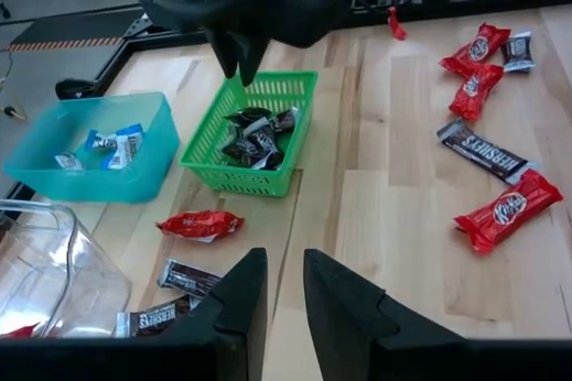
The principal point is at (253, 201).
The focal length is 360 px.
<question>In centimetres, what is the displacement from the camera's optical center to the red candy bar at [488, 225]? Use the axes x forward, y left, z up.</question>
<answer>(29.1, -19.3, -2.0)</answer>
